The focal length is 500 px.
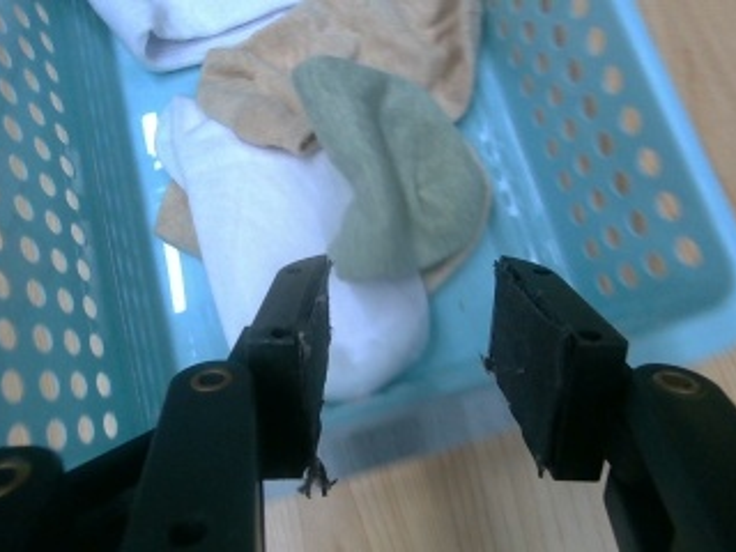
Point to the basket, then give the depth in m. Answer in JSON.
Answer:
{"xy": [14, 231], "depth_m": 0.156}

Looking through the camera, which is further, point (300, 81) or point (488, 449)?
point (488, 449)

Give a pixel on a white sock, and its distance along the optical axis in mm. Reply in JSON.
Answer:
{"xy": [267, 217], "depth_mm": 192}

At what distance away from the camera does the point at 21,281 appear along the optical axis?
152mm

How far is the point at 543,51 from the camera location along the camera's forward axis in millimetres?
194

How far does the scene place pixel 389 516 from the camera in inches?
7.67

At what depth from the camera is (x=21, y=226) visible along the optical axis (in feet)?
0.524

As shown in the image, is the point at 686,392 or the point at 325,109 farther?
the point at 325,109

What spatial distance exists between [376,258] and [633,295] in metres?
0.093

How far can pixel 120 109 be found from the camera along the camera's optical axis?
0.228 meters

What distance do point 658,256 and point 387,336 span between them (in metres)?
0.096

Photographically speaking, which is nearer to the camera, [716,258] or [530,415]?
[530,415]

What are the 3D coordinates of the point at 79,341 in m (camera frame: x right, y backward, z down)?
(-0.102, -0.173, 0.023)

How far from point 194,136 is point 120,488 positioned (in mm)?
173

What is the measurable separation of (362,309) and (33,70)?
160 mm

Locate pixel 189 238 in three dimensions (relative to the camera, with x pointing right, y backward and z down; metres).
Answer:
(-0.074, -0.207, -0.016)

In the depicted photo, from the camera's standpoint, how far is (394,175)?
179 millimetres

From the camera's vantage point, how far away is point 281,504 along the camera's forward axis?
19.4 centimetres

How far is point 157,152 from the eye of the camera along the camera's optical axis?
8.54 inches
